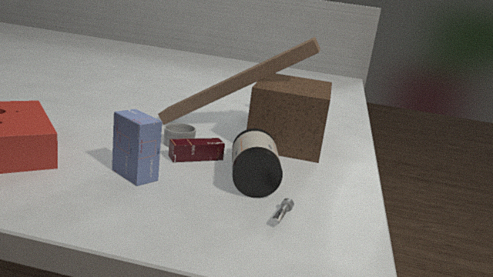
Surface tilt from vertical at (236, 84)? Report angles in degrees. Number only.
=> 0
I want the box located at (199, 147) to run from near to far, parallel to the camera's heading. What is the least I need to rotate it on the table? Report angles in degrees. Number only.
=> 64
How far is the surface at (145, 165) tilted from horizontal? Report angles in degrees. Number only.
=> 90
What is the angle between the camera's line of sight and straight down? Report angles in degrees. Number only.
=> 71
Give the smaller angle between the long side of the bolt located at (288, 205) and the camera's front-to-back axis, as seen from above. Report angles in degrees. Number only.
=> 19
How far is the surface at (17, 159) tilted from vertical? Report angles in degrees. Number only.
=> 0
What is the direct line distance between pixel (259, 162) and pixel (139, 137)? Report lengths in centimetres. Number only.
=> 12
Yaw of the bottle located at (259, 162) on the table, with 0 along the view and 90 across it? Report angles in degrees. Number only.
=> 4
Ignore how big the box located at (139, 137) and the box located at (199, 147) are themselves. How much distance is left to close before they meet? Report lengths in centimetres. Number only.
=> 5
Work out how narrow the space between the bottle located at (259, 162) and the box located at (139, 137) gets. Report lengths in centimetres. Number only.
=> 8
